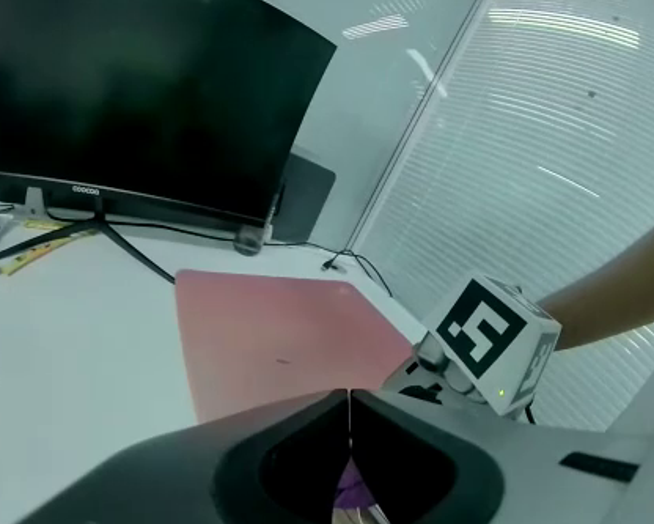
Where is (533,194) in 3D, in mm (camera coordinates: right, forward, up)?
(522, 467, 181)

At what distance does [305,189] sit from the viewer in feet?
2.100

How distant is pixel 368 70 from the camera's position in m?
0.575

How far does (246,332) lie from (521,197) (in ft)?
2.300

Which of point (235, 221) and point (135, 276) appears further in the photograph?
point (235, 221)

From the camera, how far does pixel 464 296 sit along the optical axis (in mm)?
152

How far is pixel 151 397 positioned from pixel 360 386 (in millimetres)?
274

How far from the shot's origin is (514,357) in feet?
0.360

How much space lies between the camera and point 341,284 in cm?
64.6

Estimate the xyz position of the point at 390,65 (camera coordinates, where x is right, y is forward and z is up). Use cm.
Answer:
(18.0, 59.2, 60.4)

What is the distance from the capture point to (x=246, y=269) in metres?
0.503

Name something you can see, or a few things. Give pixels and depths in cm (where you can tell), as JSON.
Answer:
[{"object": "dark monitor", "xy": [120, 93]}, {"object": "purple scrap", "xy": [354, 483], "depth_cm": 14.0}]

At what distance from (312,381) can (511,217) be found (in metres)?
0.613

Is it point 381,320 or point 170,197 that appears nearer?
point 170,197

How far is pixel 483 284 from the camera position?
141mm

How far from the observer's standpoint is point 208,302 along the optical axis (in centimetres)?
36.0

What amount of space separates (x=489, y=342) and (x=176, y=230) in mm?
616
